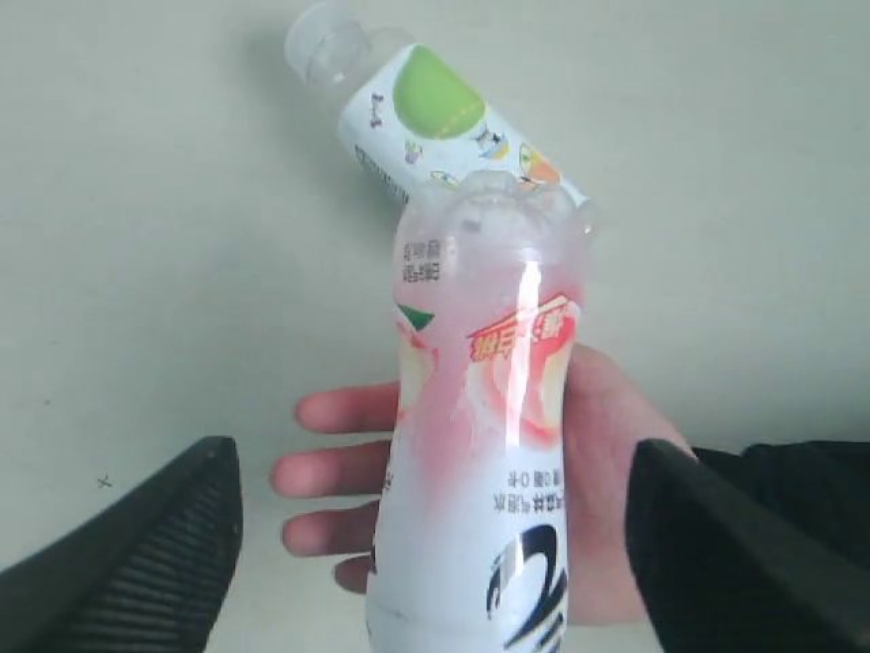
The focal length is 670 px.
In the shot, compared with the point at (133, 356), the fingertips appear lower.
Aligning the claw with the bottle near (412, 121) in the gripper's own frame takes 6mm to the left and 41mm up.
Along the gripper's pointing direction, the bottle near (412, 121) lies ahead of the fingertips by 225mm.
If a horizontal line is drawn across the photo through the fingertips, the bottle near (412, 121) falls above it.
